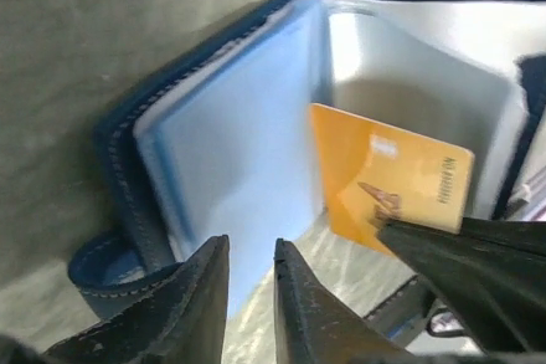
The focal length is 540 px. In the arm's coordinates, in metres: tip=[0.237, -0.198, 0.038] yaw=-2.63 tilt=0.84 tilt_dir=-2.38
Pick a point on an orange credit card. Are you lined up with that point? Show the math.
Orange credit card: pixel (396, 173)
Going straight down, the gripper lands at: (202, 214)
Gap right in the image ≈ 0.064 m
Gap up in the image ≈ -0.006 m, ignoring height (the point only appears above the landing spot because of the viewpoint)
Image right, in the arm's axes = (cos(yaw), sin(yaw)) = (cos(-2.63), sin(-2.63)) = (-0.872, -0.490)
Image up, in the arm's axes = (-sin(yaw), cos(yaw)) = (0.490, -0.872)
Move = gap right × image right + gap up × image up = 0.064 × (-0.872, -0.490) + (-0.006) × (0.490, -0.872) = (-0.059, -0.026) m
Target = tip + move = (0.237, -0.198) + (-0.059, -0.026) = (0.178, -0.224) m
Distance to move = √((-0.059)² + (-0.026)²) = 0.064 m
Lined up (within 0.02 m)? 0.064 ≥ 0.02, so no
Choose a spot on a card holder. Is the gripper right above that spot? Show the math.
Card holder: pixel (377, 49)
Going straight down, the gripper lands at: (202, 214)
Gap right in the image ≈ 0.064 m
Gap up in the image ≈ 0.035 m
Image right, in the arm's axes = (cos(yaw), sin(yaw)) = (cos(-2.63), sin(-2.63)) = (-0.872, -0.490)
Image up, in the arm's axes = (-sin(yaw), cos(yaw)) = (0.490, -0.872)
Move = gap right × image right + gap up × image up = 0.064 × (-0.872, -0.490) + 0.035 × (0.490, -0.872) = (-0.039, -0.062) m
Target = tip + move = (0.237, -0.198) + (-0.039, -0.062) = (0.198, -0.260) m
Distance to move = √((-0.039)² + (-0.062)²) = 0.073 m
Lined up (within 0.02 m)? 0.073 ≥ 0.02, so no
